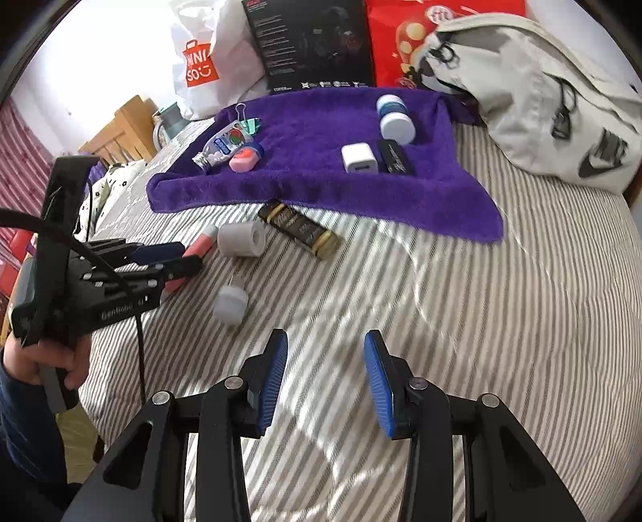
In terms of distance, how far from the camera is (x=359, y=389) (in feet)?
0.447

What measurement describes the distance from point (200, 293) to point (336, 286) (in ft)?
0.386

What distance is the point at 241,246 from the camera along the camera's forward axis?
183 millimetres

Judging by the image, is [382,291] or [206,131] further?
[206,131]

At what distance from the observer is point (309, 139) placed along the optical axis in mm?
270

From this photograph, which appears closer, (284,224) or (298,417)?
(298,417)

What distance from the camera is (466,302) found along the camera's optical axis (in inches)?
5.85

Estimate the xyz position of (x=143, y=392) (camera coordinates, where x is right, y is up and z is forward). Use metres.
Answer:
(-0.160, -0.105, 0.154)

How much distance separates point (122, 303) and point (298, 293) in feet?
0.406

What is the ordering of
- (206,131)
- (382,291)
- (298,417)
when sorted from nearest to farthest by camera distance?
1. (298,417)
2. (382,291)
3. (206,131)

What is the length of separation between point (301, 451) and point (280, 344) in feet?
0.261

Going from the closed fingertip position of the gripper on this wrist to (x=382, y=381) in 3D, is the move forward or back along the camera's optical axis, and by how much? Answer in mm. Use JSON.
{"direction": "back", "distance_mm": 48}

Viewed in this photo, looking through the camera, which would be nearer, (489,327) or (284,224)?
(489,327)

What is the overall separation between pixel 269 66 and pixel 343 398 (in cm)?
52.0

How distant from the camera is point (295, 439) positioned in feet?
0.414

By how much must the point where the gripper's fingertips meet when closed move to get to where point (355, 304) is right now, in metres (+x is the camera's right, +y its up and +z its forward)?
(0.018, 0.016, 0.035)

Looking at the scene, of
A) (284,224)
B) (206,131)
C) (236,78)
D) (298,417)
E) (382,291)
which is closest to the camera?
(298,417)

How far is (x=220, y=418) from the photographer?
0.058 meters

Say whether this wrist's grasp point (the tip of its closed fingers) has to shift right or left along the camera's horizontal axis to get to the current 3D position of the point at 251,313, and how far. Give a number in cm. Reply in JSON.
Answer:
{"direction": "left", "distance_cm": 5.6}

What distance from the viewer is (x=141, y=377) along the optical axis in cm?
16.1

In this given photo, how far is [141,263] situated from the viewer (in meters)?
0.181

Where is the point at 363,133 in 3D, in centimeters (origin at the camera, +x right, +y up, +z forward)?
(4.4, 16.5, 25.6)

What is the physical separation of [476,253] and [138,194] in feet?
1.647

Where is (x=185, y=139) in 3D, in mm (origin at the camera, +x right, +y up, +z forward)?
(-293, 278, 398)

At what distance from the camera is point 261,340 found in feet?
0.535

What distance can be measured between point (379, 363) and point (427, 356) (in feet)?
0.211

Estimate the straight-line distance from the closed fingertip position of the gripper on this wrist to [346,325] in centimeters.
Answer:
3.1
